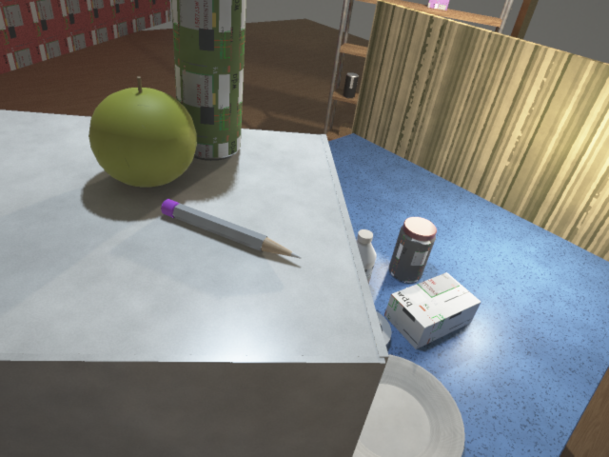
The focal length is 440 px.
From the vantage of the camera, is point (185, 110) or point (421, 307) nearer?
point (185, 110)

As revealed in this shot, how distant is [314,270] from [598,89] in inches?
44.72

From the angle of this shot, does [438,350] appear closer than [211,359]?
No

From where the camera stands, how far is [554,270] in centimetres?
113.7

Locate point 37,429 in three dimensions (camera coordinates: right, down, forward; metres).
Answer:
(-0.142, 0.107, 0.236)

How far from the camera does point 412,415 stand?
0.752 metres

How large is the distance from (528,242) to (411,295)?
527 mm

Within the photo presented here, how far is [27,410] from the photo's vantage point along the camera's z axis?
0.225 m

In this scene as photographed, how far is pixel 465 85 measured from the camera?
1315 mm

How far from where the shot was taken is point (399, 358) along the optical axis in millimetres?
820

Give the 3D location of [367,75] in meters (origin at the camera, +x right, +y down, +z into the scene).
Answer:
(0.221, -0.534, 1.551)

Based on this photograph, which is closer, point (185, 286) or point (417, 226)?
point (185, 286)

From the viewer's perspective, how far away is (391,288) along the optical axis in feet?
3.313

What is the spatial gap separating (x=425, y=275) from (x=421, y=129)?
0.613 meters

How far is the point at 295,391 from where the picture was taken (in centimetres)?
23.5

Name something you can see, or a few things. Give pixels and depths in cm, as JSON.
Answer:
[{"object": "plate", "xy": [411, 416], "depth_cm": 75.0}, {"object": "pencil", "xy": [224, 228], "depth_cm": 28.6}, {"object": "jar", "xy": [412, 249], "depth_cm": 97.0}, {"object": "box", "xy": [431, 309], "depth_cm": 87.7}]

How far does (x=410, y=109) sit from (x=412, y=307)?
82.8 centimetres

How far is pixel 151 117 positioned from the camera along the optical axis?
0.289 meters
